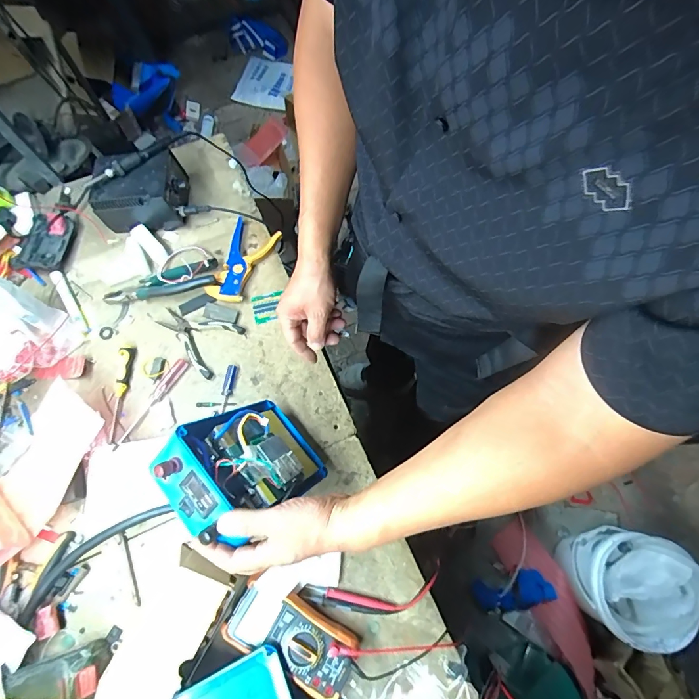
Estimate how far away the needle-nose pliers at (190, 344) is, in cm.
67.7
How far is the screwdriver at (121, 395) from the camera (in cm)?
64.5
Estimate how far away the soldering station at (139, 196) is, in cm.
72.8
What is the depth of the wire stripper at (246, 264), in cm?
71.5
